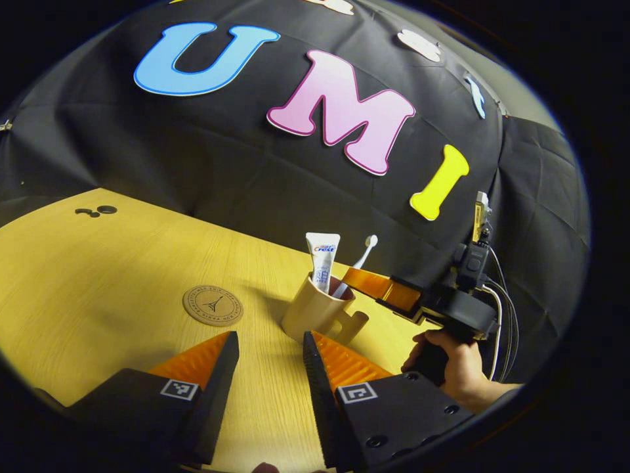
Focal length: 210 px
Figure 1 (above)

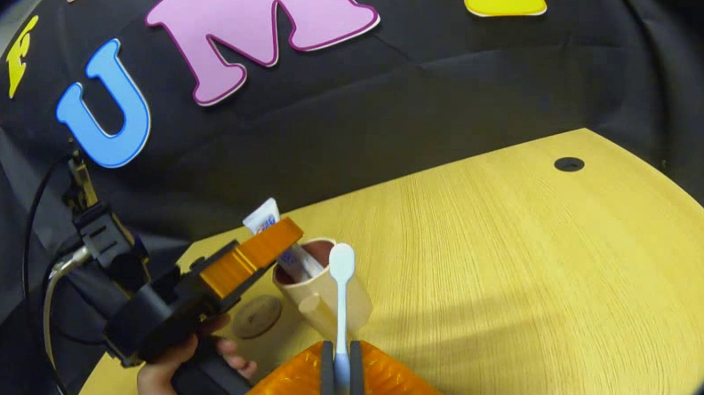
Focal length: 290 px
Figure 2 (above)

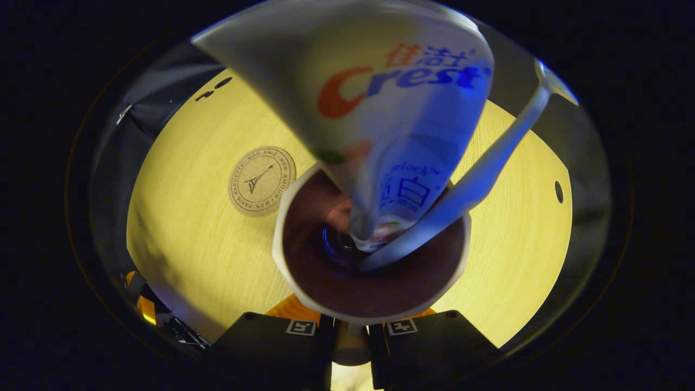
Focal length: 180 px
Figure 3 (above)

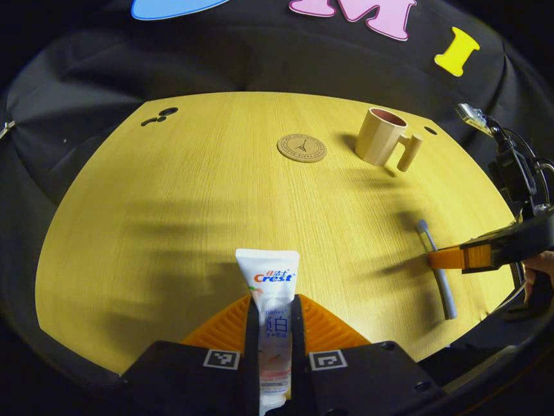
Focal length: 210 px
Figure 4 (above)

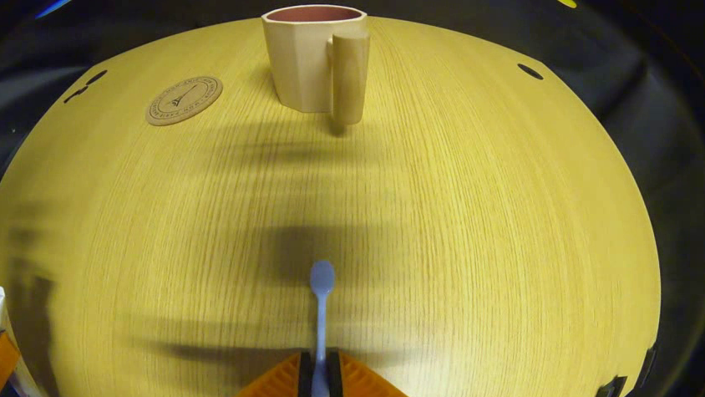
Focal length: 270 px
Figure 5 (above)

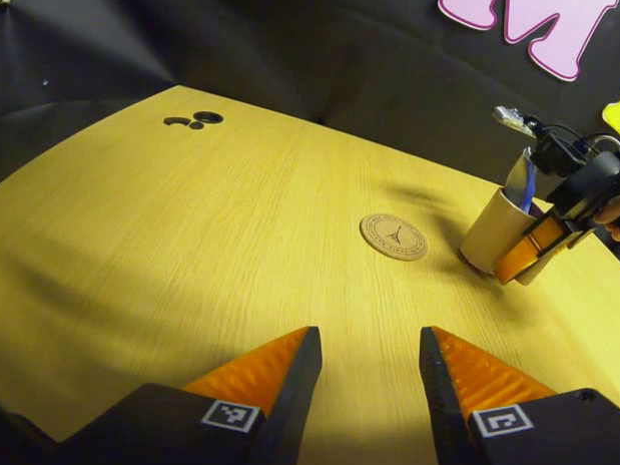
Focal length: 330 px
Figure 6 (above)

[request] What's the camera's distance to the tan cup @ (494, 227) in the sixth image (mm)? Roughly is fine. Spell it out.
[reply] three hundred forty-three millimetres
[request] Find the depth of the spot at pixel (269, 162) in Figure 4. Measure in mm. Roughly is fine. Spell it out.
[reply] three hundred twenty-six millimetres
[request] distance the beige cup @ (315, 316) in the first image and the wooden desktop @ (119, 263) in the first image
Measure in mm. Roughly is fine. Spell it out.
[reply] three hundred eleven millimetres
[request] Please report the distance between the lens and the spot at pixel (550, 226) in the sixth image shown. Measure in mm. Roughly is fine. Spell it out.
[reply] two hundred sixty-six millimetres
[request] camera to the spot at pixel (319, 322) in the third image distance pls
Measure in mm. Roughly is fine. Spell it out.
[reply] sixty-six millimetres
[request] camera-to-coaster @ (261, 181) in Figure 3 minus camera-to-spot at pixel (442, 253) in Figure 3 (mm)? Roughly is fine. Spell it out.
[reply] one hundred seventeen millimetres
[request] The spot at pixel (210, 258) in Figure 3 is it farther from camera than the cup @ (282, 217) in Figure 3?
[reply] yes
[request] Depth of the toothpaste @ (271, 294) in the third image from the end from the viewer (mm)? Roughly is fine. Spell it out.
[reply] one hundred twenty millimetres
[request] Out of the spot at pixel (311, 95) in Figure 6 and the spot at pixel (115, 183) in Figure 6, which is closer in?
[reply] the spot at pixel (115, 183) in Figure 6
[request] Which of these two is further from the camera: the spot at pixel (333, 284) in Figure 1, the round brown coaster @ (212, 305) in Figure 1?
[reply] the spot at pixel (333, 284) in Figure 1
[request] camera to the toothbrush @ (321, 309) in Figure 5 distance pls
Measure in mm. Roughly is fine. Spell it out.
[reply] one hundred thirty-two millimetres
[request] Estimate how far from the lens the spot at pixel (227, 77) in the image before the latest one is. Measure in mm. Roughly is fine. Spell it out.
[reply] two hundred forty-nine millimetres
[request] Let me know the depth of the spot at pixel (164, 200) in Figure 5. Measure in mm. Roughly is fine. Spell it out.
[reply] one hundred sixty-four millimetres
